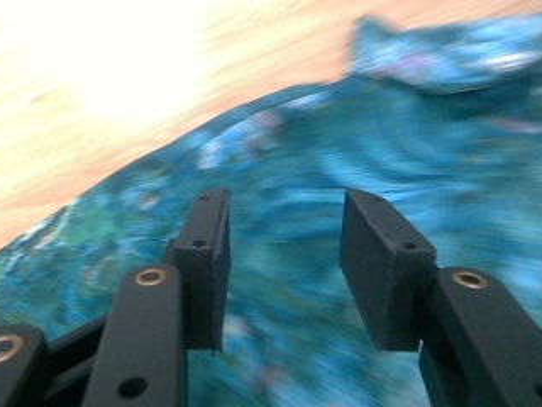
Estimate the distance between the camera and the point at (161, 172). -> 15.0 cm.
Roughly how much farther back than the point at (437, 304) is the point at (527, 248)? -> 5.6 cm.
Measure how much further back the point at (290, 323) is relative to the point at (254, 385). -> 2.0 cm.
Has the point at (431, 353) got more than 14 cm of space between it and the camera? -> No.
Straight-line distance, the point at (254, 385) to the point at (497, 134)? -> 15.5 cm.
